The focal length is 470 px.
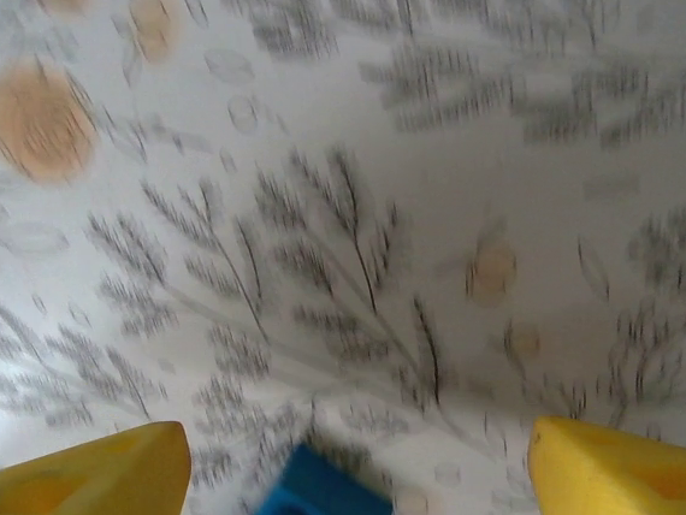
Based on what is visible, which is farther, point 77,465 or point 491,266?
point 491,266

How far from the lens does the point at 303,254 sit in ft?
0.383

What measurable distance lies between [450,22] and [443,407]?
0.090 metres

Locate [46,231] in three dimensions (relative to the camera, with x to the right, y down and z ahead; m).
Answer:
(-0.082, -0.007, 0.131)

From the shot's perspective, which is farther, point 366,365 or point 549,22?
point 366,365

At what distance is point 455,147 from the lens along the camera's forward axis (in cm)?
10.5

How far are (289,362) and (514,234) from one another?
65mm

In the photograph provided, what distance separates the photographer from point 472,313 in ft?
0.365

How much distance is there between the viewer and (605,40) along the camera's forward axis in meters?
0.095

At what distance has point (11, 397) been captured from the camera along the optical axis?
0.478 ft

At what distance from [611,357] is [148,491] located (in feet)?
0.330

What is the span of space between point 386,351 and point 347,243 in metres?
0.029

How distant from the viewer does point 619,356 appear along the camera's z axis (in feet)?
0.350

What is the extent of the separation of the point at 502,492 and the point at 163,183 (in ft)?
0.388

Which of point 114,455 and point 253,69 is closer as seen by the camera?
point 114,455

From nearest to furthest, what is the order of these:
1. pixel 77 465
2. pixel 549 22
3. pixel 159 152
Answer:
pixel 77 465, pixel 549 22, pixel 159 152

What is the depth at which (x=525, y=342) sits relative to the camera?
0.110 metres

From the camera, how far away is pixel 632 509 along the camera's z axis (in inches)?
2.37

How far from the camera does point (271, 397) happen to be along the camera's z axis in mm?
127

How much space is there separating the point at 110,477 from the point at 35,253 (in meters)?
0.089

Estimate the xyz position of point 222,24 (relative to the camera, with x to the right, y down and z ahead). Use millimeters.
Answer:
(-28, -54, 110)

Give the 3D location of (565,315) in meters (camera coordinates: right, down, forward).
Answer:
(0.051, 0.014, 0.107)

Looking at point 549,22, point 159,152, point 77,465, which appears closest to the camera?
point 77,465
